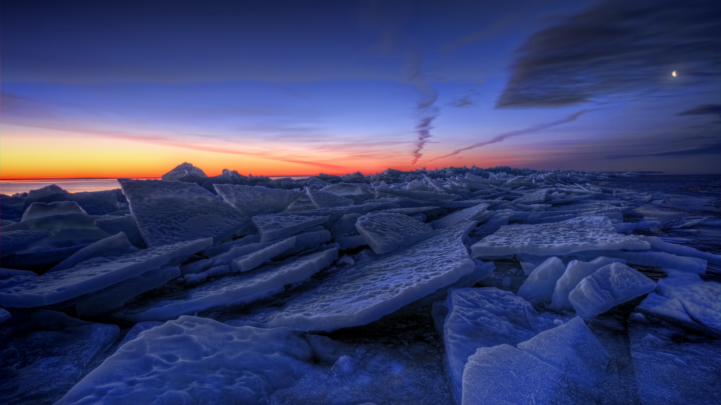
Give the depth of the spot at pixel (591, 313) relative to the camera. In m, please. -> 2.08 m
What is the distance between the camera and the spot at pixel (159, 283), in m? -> 2.55 m
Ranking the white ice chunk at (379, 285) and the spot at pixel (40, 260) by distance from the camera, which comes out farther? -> The spot at pixel (40, 260)
